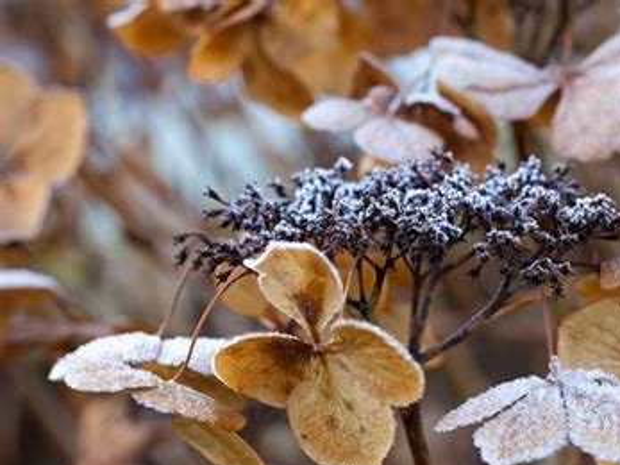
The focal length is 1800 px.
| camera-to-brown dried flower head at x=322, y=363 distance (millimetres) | 248 |
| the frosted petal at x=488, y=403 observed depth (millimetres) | 242 |
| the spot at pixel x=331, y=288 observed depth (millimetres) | 240 |
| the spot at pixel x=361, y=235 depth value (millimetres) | 250 |
